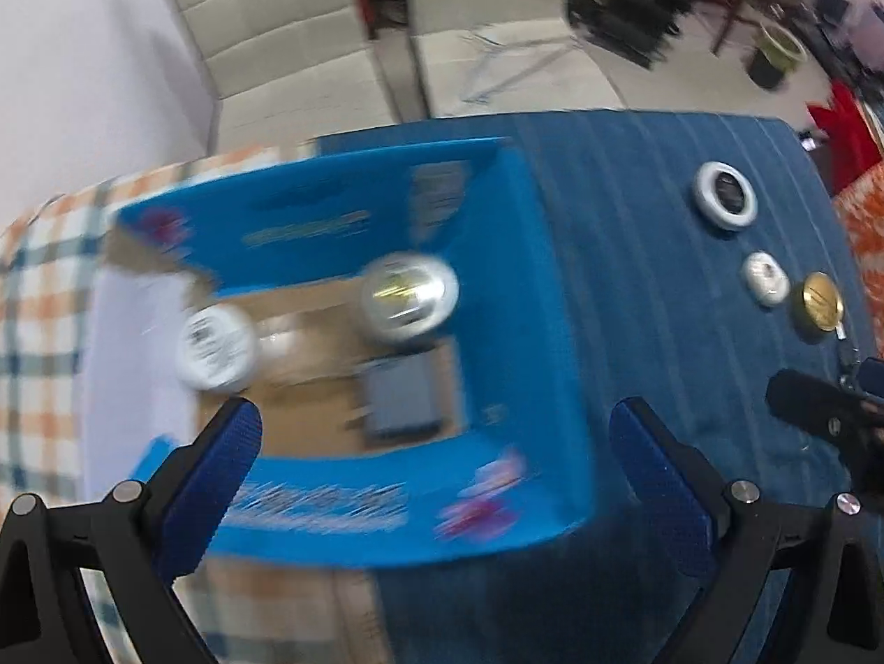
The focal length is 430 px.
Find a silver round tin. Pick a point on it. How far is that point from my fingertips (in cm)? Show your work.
Where the fingertips would meet: pixel (430, 387), depth ≈ 13.1 cm
Silver round tin: pixel (410, 297), depth ≈ 28.7 cm
Ahead = object depth - fingertip depth = 28.7 - 13.1 = 15.6 cm
Right of the fingertips ≈ -1.4 cm
Down from the fingertips ≈ -2.0 cm
Total distance = √(ahead² + right² + down²) = √(15.6² + (-1.4)² + (-2.0)²) = 15.8 cm
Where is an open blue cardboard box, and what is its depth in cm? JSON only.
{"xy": [514, 302], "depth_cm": 26.2}
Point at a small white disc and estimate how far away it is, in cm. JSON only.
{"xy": [766, 278], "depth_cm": 31.8}
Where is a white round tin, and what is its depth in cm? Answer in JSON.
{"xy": [218, 348], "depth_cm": 30.3}
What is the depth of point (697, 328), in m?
0.323
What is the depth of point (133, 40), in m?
0.708
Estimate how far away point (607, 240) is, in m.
0.358
